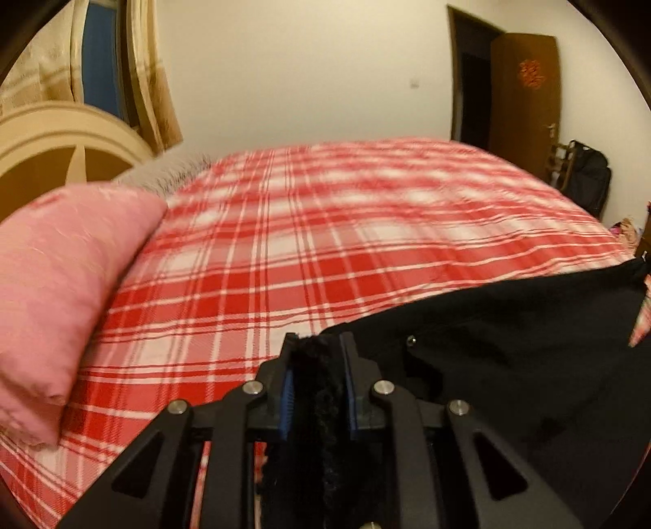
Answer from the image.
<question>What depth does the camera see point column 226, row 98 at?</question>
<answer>125.8 centimetres</answer>
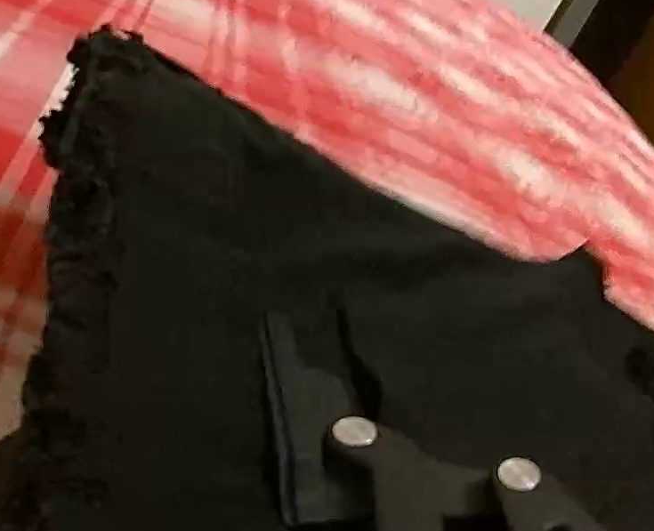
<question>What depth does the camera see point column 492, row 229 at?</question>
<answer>31.6 centimetres</answer>
